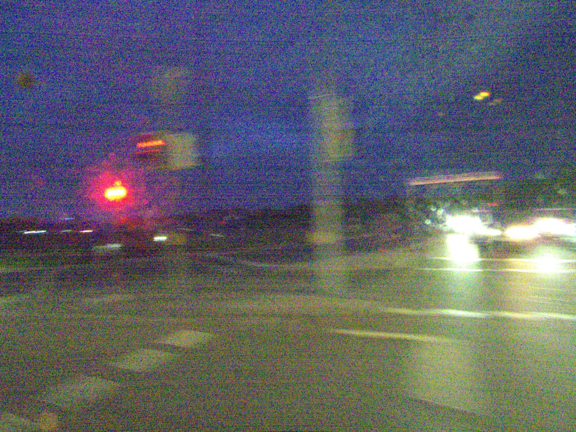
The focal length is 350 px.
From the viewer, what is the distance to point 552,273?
8251mm

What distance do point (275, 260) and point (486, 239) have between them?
26.1 feet

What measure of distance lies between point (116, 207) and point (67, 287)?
6.83 m

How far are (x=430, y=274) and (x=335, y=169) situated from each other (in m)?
3.86

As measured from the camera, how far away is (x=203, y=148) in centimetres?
1867

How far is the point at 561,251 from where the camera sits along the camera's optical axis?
41.7 feet

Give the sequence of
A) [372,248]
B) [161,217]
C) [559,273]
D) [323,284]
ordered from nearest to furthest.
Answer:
[323,284] → [559,273] → [372,248] → [161,217]

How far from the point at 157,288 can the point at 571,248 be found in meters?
15.3

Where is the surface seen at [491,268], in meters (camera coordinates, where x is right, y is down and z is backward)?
(5.34, 1.32, -9.18)

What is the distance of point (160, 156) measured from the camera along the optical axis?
6.34m

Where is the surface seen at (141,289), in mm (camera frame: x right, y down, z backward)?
(-3037, 1472, -7366)

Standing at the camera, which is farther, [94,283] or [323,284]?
[94,283]

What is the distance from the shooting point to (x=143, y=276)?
960 cm

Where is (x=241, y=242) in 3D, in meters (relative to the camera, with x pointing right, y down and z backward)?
(-2.43, 1.35, -18.44)

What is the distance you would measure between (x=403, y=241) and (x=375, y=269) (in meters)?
11.4

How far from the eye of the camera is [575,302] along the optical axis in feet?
18.2

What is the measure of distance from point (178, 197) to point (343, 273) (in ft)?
14.5

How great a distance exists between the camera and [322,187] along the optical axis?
633 centimetres

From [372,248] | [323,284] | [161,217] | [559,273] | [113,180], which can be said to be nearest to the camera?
[323,284]

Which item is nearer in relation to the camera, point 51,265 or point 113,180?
point 51,265

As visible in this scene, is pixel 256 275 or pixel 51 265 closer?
pixel 256 275

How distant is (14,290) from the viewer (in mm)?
7982

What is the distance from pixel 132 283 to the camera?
8.43 meters
